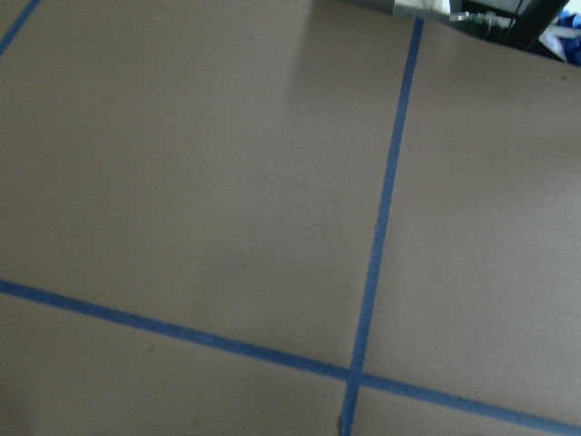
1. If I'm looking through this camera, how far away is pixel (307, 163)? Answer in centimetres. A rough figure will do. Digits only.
40
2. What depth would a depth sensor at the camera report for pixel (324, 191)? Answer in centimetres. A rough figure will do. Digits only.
39
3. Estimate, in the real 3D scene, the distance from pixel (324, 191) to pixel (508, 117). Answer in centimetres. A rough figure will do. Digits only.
23
